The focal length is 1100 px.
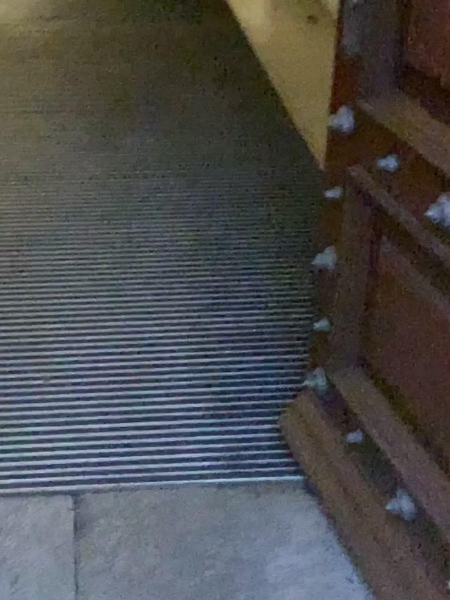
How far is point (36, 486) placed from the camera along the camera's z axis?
226cm

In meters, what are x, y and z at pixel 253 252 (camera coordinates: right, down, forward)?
(0.08, -0.14, 3.20)

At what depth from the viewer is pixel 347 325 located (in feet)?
7.36

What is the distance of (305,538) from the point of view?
2177 mm

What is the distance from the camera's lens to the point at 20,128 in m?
3.95

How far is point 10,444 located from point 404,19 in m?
1.22

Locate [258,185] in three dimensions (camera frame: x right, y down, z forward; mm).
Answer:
(111, -375, 3604)

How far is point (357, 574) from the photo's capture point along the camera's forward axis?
6.86ft

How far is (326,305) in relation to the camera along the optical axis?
2303 mm

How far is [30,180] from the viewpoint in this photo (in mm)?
3578

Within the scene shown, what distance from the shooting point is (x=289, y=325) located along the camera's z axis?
2.88 meters

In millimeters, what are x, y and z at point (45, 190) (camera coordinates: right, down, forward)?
(-576, -352, 3517)

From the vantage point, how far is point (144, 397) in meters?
2.56
